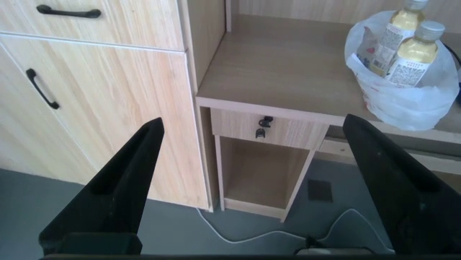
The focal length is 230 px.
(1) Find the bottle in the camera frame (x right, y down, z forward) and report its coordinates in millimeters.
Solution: [333, -149, 410]
